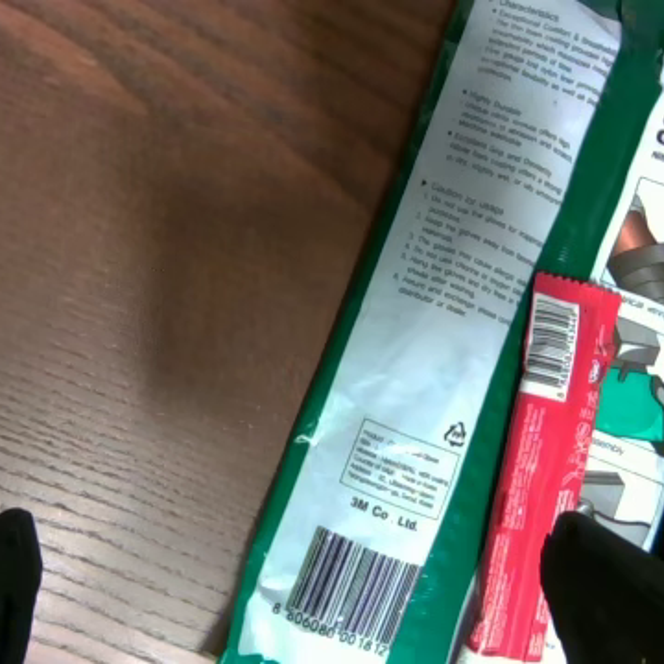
required jaw opening for the black printed barcode located at 353,587: 3.6 cm
the green pack located at 611,118 distance from lens: 20.0 cm
lens-to-black printed barcode located at 353,587 distance: 19.2 cm
